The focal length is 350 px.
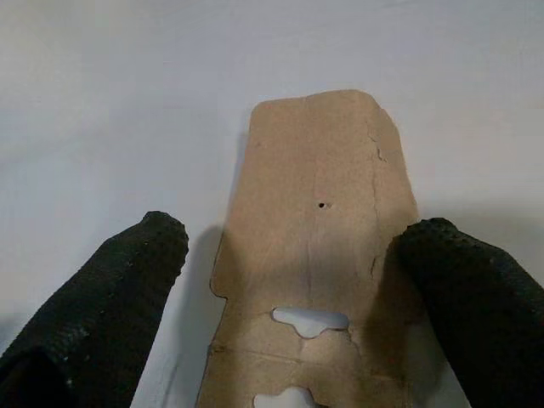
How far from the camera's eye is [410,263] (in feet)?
0.291

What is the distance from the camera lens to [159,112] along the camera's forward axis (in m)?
0.175

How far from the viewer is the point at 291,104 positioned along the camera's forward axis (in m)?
0.137

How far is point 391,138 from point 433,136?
0.064ft

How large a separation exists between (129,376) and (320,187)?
71 millimetres

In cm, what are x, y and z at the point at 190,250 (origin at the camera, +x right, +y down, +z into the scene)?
(-2.7, 1.7, 11.7)

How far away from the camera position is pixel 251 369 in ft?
0.285

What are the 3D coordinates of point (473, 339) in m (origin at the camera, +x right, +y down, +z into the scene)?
(0.041, 0.028, 0.069)

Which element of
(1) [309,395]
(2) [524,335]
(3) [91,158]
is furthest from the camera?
(3) [91,158]

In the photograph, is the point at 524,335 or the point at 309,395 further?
the point at 309,395

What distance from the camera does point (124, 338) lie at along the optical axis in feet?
0.211

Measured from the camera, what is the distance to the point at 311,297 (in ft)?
0.304

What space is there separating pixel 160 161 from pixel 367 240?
98 millimetres

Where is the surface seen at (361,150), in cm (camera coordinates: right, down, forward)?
(3.0, -1.7, 11.3)

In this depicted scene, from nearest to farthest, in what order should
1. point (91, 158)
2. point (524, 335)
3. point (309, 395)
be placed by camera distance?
point (524, 335), point (309, 395), point (91, 158)

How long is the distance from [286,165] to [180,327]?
0.061m

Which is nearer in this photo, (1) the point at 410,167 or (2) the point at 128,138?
(1) the point at 410,167

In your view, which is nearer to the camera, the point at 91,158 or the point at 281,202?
the point at 281,202

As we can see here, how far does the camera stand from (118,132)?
171mm

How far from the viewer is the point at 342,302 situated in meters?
0.090

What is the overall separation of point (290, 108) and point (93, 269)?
0.093 metres

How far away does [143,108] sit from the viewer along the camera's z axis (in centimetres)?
17.9

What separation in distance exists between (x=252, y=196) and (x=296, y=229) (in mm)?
20
